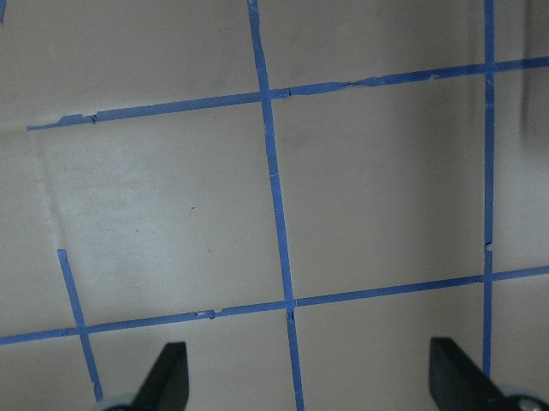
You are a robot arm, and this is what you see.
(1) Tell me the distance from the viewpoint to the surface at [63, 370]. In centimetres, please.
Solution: 48.1
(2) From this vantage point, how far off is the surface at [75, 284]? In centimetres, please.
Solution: 45.6
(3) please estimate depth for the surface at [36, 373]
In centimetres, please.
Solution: 48.0
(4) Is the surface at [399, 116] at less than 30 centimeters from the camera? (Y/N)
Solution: N
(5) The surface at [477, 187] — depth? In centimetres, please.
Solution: 44.7
